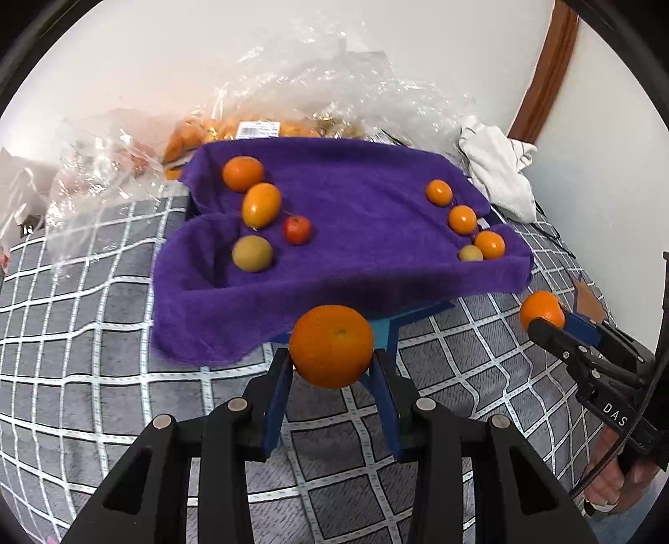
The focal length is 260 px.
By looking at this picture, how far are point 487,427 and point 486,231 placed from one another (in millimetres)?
236

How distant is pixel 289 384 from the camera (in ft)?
0.339

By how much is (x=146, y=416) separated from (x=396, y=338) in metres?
0.175

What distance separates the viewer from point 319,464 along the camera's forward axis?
0.118 meters

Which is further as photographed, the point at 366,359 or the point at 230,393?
the point at 230,393

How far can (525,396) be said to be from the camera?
160 mm

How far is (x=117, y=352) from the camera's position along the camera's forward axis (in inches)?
4.89

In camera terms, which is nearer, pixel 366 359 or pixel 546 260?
pixel 366 359

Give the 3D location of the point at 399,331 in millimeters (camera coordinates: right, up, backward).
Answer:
(51, -30, -181)

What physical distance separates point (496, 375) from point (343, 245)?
168 millimetres

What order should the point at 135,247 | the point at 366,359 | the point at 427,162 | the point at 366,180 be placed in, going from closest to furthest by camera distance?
1. the point at 366,359
2. the point at 135,247
3. the point at 366,180
4. the point at 427,162

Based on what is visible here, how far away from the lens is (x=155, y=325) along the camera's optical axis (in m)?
0.137

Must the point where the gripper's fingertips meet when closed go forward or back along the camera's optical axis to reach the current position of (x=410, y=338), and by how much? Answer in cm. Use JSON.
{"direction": "forward", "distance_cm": 4.9}

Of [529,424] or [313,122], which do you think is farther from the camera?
[313,122]

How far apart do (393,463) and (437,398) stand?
5.3 centimetres

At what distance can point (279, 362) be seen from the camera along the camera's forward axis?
0.103 meters

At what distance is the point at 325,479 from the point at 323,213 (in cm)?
21.4

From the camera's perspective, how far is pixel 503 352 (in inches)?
7.22

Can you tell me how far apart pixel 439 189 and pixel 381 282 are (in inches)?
7.39

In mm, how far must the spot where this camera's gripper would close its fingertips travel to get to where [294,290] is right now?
42

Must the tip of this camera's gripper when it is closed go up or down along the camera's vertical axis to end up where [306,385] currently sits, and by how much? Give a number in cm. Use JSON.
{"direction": "down", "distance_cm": 2.3}

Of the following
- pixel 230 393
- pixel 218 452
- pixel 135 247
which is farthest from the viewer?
pixel 135 247

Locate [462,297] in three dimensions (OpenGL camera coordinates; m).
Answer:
(0.121, -0.007, -0.213)

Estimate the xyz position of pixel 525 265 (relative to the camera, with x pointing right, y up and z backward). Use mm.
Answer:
(208, 26, -214)

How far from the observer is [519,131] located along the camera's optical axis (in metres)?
0.439

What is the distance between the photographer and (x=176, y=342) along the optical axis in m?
0.133

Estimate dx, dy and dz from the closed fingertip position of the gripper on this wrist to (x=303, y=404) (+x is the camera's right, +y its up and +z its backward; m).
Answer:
(-0.016, -0.032, -0.008)
